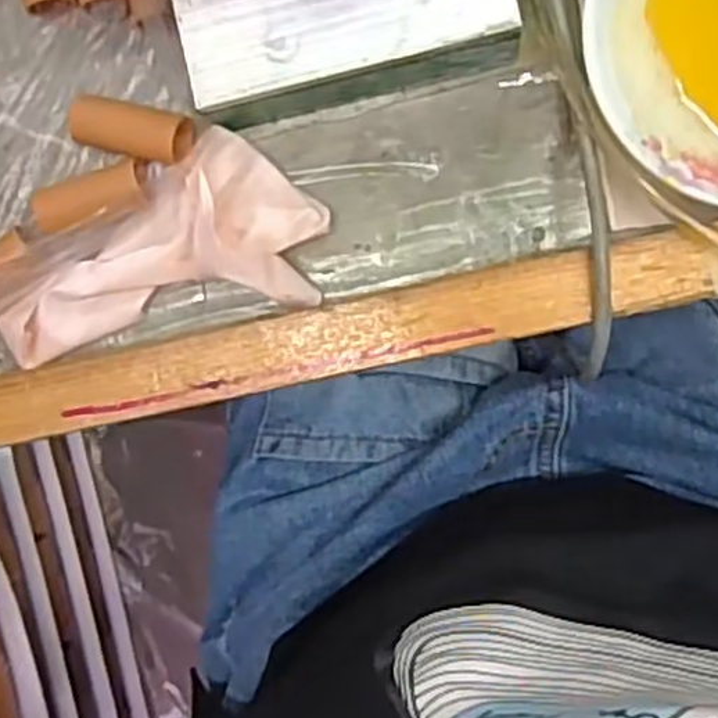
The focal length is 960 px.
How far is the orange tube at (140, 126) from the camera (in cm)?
38.7
